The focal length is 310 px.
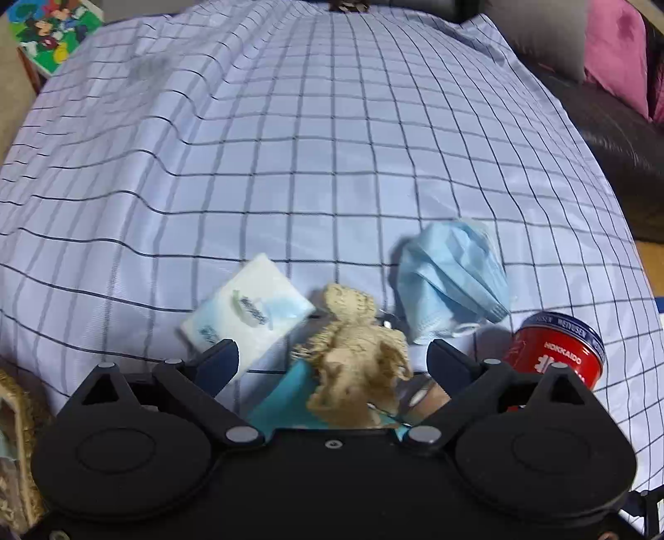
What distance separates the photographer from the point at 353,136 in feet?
0.89

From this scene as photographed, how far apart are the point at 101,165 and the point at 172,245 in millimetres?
113

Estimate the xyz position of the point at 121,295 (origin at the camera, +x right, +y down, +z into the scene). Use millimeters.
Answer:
(-148, 17, 179)

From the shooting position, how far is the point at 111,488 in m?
0.03

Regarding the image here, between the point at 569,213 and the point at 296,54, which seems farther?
the point at 296,54

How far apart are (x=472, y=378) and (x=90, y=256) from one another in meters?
0.24

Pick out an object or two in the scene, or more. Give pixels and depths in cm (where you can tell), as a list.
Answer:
- white tissue pack (249,308): 18.3 cm
- beige crocheted toy (357,353): 15.2 cm
- blue face mask (452,278): 19.6 cm
- teal face-towel pack (286,403): 14.9 cm
- woven basket (13,436)

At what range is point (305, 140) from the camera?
265mm

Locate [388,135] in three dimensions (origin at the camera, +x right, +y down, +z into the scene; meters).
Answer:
(0.052, -0.130, 0.276)

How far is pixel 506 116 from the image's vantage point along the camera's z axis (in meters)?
0.33

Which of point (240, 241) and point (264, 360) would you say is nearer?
point (264, 360)

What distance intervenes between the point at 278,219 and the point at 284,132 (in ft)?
0.32

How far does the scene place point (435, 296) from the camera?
20.0cm

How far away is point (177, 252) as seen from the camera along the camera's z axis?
8.33 inches

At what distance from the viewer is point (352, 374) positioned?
0.14 m

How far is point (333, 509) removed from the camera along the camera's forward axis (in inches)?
1.56

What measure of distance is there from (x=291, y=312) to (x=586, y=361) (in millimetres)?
185

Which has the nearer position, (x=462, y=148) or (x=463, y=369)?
(x=463, y=369)
